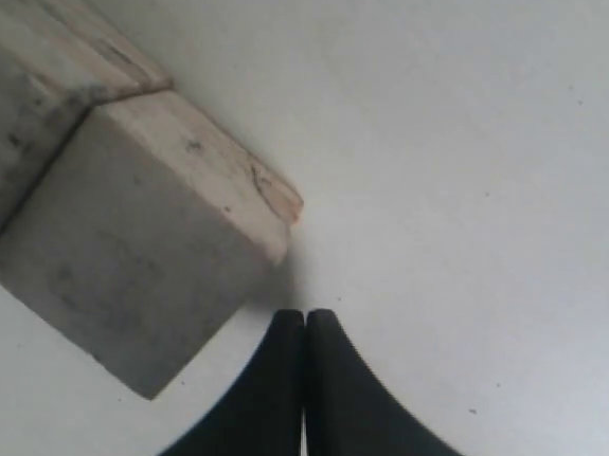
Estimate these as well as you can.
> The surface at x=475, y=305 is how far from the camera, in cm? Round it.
13 centimeters.
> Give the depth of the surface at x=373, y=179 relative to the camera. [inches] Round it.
5 inches.
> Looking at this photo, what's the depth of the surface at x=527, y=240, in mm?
125 millimeters.
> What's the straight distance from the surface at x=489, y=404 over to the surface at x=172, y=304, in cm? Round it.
9 centimeters.
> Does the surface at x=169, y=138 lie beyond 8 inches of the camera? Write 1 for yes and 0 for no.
0
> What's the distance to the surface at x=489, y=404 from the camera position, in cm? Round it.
14 centimeters.
